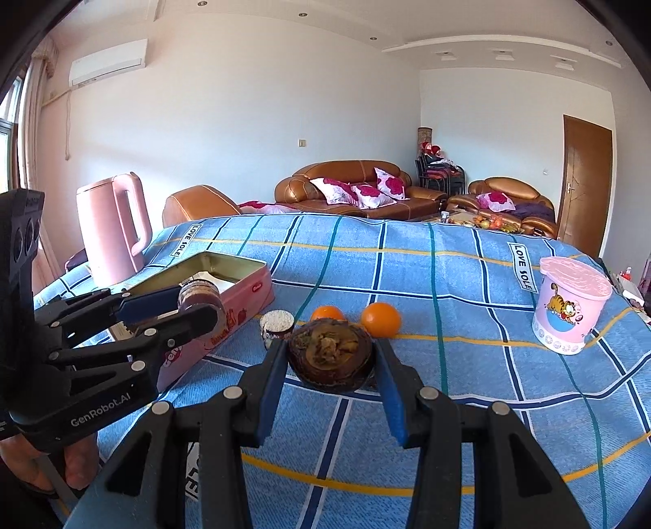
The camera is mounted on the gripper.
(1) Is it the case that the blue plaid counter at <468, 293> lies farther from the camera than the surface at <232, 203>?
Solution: No
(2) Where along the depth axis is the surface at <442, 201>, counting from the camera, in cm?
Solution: Estimated at 302.0 cm.
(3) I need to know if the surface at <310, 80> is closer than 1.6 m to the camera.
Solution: No
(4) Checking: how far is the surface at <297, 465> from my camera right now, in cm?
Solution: About 12.9 cm.
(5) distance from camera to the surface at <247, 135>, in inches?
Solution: About 83.6 in.
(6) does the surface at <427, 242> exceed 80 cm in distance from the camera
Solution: No
